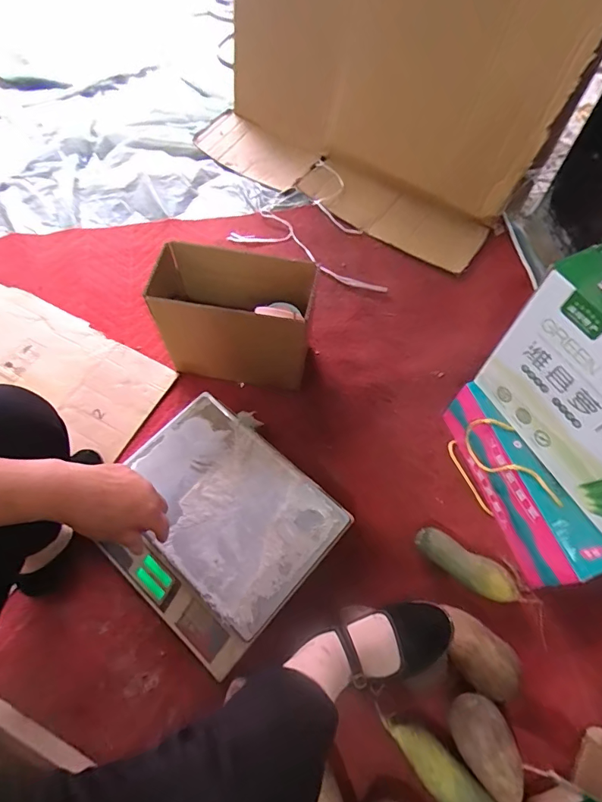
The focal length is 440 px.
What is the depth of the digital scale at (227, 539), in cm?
71.4
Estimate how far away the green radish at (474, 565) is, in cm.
71.5
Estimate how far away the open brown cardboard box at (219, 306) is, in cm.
81.7
